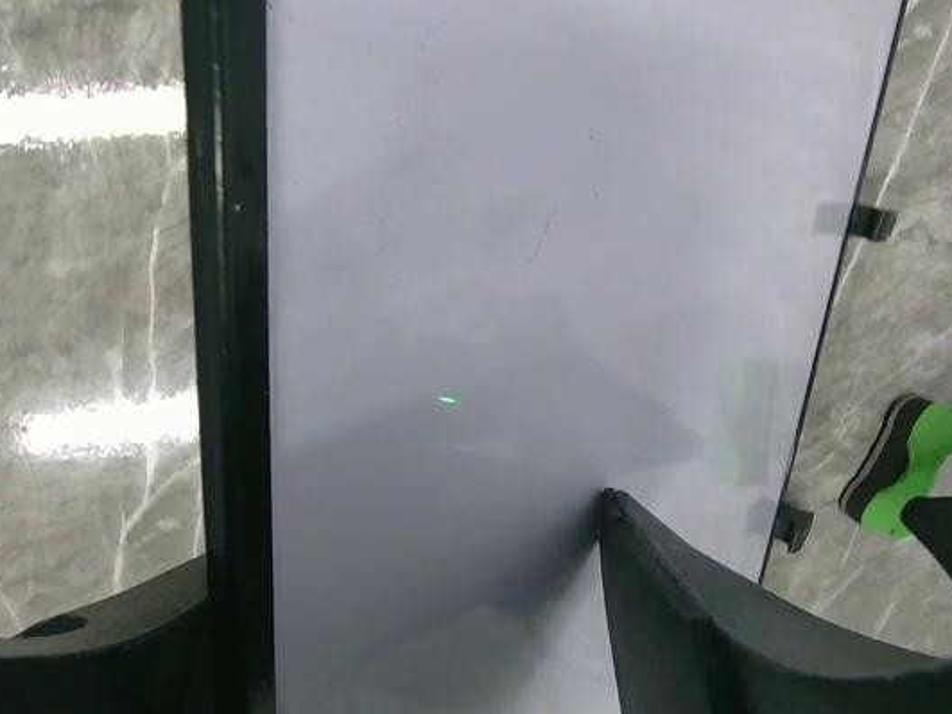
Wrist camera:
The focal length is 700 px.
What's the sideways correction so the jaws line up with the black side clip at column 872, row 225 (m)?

Right by 0.164 m

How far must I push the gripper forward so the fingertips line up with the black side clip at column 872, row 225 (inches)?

About 7.0 in

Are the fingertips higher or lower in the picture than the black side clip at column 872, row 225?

Lower

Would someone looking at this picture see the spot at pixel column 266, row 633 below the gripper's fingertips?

Yes

